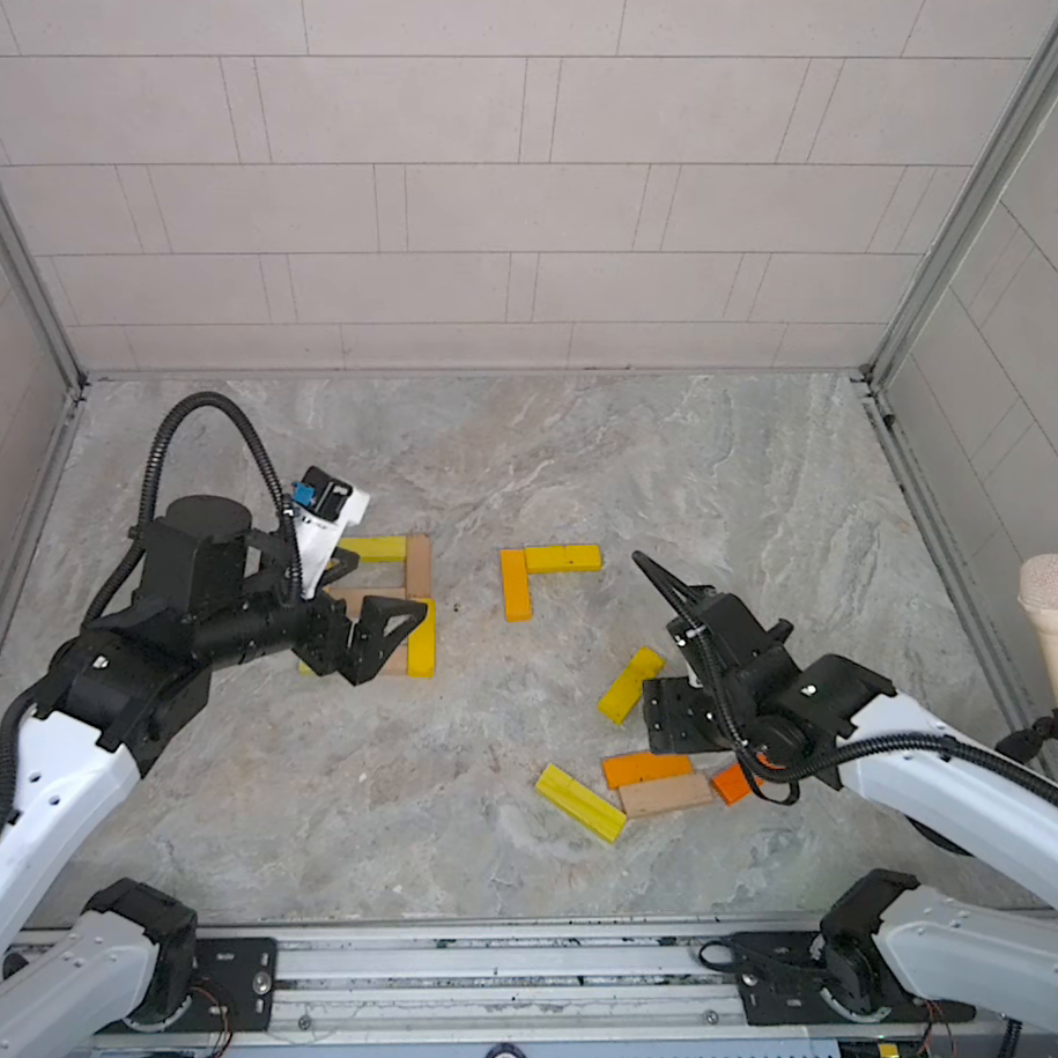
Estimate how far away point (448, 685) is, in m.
0.93
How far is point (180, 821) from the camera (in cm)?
84.1
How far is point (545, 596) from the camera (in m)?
1.00
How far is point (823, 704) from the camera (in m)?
0.59
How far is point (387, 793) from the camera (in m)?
0.85
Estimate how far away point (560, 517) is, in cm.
107.9
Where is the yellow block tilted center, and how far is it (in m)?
(608, 821), 0.818 m
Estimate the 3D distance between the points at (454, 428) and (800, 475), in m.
0.46
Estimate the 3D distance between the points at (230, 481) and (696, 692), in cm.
63.0
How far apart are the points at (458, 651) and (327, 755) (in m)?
0.18
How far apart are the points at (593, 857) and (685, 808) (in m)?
0.11
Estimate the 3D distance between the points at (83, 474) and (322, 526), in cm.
61.6
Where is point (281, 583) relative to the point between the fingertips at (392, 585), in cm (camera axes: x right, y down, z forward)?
-7.8, -1.6, -8.6
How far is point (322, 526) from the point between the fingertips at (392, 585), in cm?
12.2
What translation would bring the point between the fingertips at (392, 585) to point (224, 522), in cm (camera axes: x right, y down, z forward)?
-10.1, -6.9, -16.0
